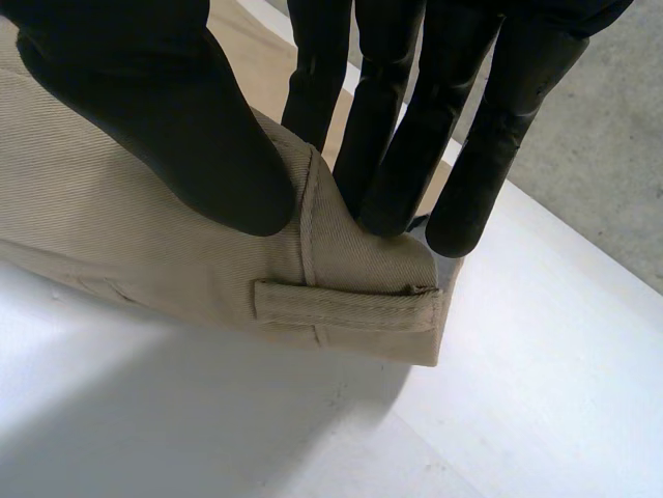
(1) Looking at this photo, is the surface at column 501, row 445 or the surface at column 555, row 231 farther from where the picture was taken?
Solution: The surface at column 555, row 231.
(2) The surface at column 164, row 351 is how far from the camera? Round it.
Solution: 15 cm from the camera.
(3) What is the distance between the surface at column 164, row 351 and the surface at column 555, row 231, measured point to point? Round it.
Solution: My estimate is 54 cm.
